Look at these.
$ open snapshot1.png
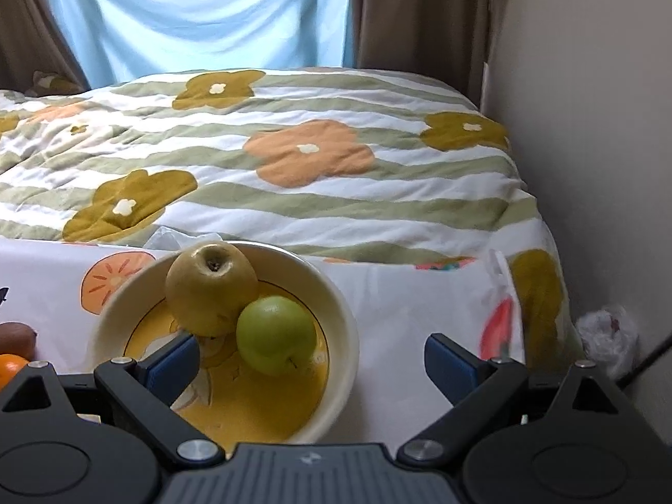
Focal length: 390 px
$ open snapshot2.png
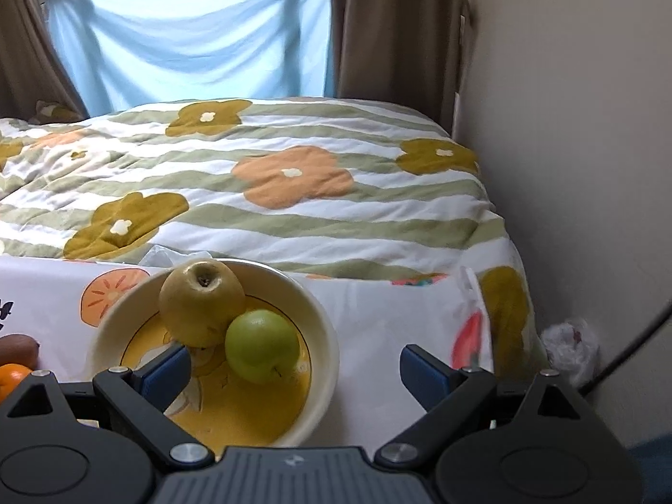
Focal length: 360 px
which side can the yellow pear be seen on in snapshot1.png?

left

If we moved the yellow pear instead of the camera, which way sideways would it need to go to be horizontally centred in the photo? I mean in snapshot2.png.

right

